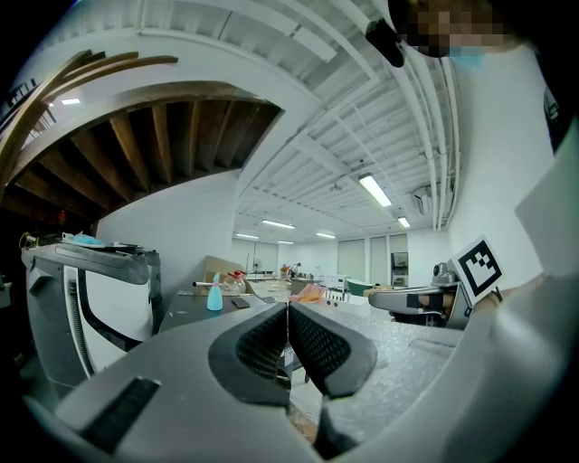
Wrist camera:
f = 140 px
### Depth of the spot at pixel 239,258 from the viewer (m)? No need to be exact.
6.22 m.

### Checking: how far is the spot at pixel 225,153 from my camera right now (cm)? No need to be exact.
155 cm.

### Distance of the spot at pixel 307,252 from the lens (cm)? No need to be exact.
628 cm.

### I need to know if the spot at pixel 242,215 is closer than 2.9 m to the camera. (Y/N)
N.

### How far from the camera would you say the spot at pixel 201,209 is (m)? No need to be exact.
1.70 m.

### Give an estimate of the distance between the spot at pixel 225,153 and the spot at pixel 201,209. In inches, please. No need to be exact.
33 in.

